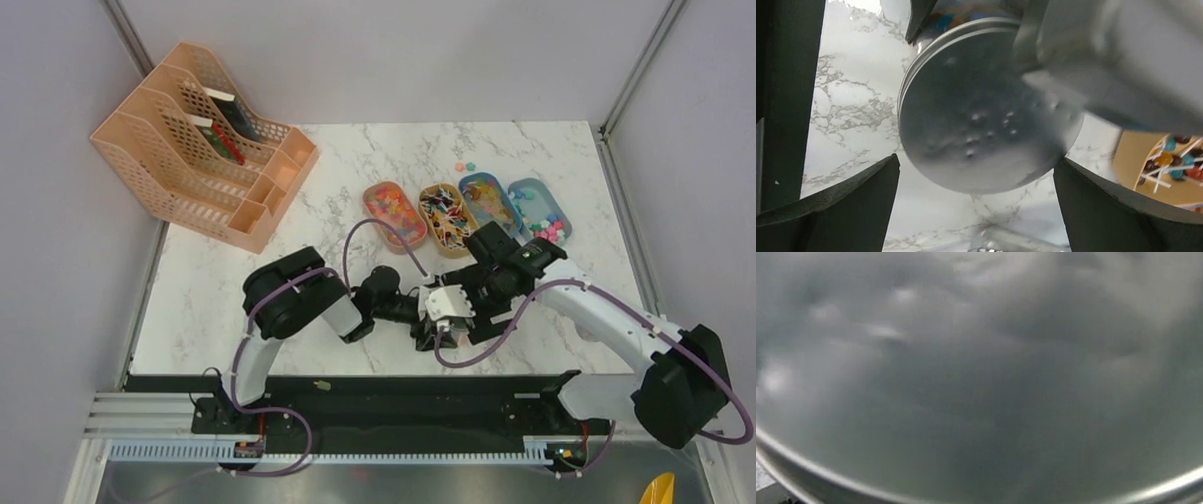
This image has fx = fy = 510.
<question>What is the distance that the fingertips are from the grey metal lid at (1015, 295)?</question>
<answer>Around 3.7 inches to the grey metal lid at (1015, 295).</answer>
